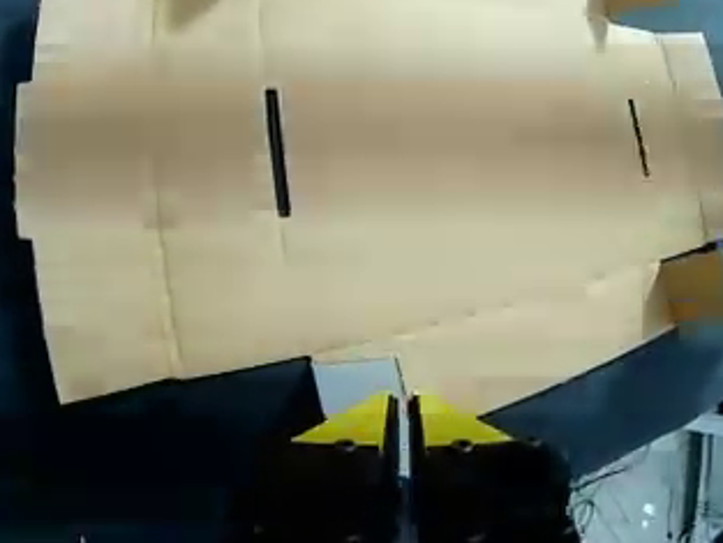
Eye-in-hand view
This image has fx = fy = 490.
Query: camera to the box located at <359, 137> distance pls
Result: Around 16.9 cm
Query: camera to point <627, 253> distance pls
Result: Around 21.7 cm
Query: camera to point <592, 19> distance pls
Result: Around 21.5 cm
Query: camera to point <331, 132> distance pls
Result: Around 16.5 cm
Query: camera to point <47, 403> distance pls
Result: Around 13.1 cm
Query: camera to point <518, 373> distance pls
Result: Around 19.2 cm
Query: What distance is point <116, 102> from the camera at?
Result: Around 13.8 cm
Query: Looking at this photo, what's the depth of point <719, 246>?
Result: Around 25.7 cm
